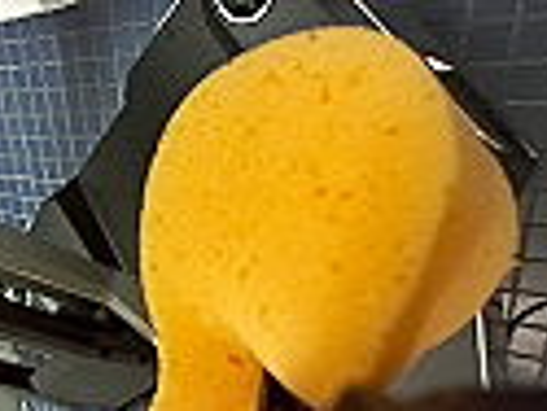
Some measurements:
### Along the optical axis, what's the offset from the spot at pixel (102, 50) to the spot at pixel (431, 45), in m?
-0.378 metres.

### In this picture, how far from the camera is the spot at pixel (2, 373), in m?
0.292 metres.

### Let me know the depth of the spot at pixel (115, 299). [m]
0.284 metres.

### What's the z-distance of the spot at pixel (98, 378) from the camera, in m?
0.297 metres.

